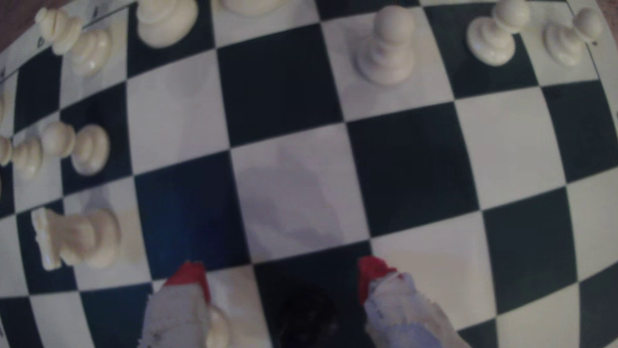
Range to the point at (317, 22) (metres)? ~0.128 metres.
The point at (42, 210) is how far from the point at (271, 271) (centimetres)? ~7.5 centimetres.
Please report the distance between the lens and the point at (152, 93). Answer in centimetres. ~13.0 centimetres.
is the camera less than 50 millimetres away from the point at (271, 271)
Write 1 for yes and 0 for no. 0
